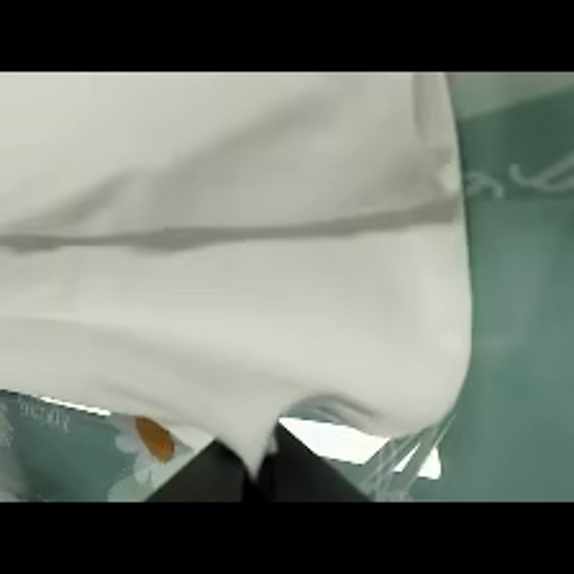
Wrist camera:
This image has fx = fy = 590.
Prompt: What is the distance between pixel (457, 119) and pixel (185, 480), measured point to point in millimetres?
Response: 132 mm

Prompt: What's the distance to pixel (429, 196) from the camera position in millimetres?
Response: 196 mm

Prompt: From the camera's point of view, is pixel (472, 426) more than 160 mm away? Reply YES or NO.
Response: YES

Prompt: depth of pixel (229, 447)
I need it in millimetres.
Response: 163 mm

